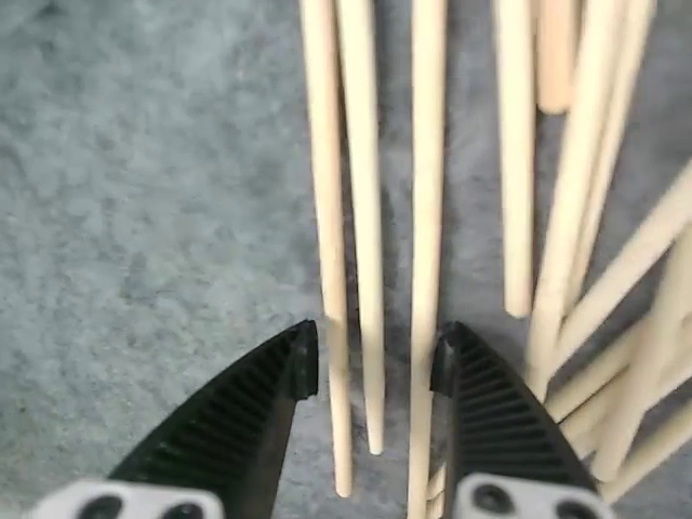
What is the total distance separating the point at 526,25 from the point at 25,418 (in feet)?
0.637

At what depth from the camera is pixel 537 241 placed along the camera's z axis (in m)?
0.109

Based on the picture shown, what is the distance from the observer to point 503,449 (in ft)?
0.284

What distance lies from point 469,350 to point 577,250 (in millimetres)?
33

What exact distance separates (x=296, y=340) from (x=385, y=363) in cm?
2.8

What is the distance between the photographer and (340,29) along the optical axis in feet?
0.307

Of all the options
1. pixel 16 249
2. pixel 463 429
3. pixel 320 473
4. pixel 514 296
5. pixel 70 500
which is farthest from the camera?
pixel 320 473

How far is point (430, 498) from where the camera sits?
15.4cm

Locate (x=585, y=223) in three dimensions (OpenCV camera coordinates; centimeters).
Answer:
(4.8, -0.8, 10.2)

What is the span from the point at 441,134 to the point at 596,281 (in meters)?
0.048

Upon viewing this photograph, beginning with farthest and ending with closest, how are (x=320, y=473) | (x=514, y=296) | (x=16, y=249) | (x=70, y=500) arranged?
(x=320, y=473) → (x=16, y=249) → (x=514, y=296) → (x=70, y=500)

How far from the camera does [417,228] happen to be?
4.29 inches

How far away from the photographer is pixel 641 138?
0.314 ft

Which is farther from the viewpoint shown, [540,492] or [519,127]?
[519,127]

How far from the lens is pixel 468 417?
94 millimetres

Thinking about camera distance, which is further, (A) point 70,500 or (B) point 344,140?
(B) point 344,140

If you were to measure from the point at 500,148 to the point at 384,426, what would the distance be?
3.44 inches

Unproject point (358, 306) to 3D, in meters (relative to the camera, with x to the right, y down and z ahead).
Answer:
(0.000, 0.012, 0.126)

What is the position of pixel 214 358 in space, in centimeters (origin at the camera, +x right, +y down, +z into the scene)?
(-4.1, 2.9, 14.2)

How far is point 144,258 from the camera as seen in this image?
0.128 metres

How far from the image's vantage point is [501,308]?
11.8 cm

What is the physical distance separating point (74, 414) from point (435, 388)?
12.3 cm

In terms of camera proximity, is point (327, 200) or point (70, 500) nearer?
point (70, 500)
